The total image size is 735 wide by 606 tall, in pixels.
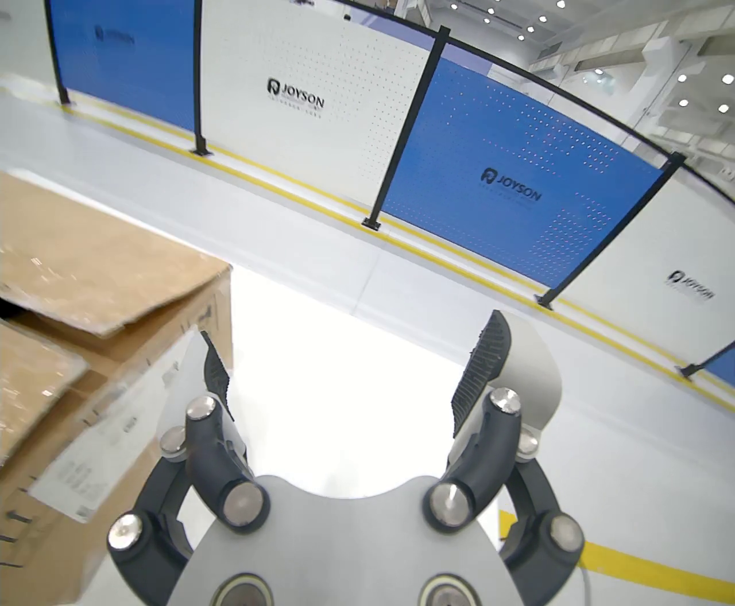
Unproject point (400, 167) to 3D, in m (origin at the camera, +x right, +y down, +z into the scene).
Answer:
(0.270, -0.924, 1.858)

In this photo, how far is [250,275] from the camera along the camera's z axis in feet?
1.535

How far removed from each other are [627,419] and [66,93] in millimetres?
4566

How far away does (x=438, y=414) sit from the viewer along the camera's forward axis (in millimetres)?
383

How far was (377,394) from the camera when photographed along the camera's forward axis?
37.9cm

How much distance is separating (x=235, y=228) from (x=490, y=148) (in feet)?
5.220

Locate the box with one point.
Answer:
(86, 321)

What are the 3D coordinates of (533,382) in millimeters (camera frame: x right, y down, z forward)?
(49, 22, 79)

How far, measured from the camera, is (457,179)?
1.804 metres

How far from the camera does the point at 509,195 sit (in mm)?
1778

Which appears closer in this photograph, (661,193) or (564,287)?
(661,193)

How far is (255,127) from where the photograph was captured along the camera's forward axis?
6.322ft

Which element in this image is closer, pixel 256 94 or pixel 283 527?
pixel 283 527

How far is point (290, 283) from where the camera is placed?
1.380 metres

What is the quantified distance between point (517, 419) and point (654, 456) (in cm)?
206.8

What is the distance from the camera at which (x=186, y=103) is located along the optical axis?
1.899 m

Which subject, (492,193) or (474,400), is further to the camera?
(492,193)

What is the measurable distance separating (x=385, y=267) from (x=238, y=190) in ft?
3.676
